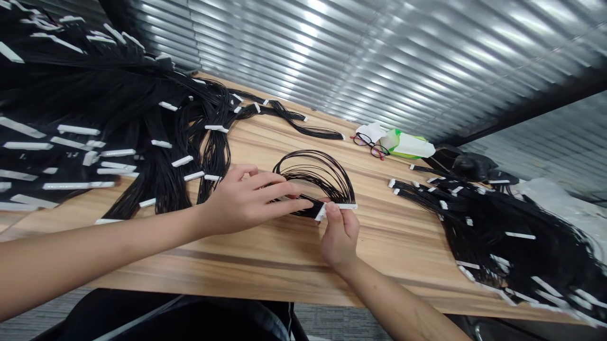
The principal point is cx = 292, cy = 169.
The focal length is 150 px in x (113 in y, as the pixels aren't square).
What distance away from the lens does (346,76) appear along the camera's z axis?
2.902 metres

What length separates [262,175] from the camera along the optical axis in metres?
0.155

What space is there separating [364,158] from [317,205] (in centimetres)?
31.0

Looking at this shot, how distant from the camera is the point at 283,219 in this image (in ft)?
0.855

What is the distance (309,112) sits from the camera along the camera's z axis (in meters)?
0.476

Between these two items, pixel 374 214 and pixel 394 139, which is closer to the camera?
pixel 374 214

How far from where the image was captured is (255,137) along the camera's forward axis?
13.83 inches

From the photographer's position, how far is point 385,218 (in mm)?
331

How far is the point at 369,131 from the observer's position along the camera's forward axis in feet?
1.531

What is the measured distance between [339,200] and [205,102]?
37.6 centimetres

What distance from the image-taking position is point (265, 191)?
0.484ft

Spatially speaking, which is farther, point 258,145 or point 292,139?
point 292,139

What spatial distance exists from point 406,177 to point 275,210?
46.1cm

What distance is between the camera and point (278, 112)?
0.422 meters

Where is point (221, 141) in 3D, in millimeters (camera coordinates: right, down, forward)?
(-143, -74, 302)

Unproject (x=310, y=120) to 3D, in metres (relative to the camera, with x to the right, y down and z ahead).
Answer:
(0.055, -0.194, 0.447)

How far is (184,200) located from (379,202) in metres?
0.387

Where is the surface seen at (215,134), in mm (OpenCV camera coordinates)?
(-157, -96, 306)

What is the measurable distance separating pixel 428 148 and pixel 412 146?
0.044 metres

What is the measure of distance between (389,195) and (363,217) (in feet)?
0.366
